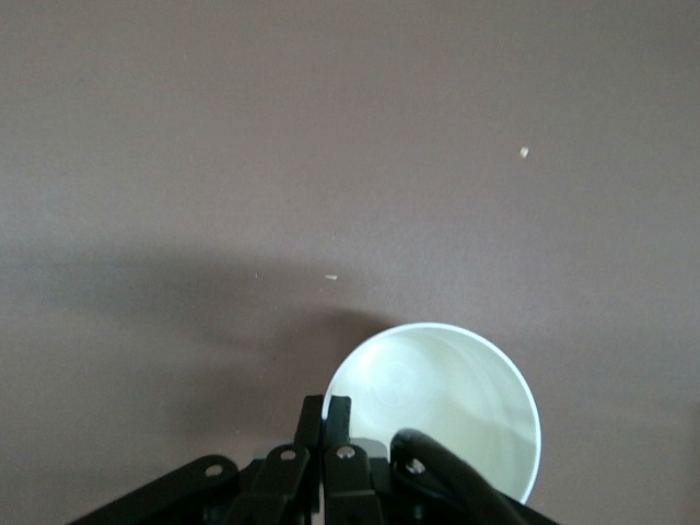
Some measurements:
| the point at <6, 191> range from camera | 22 cm |
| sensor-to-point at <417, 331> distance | 18 cm |
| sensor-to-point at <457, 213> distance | 23 cm |
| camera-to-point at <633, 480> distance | 22 cm |
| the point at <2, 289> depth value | 21 cm |
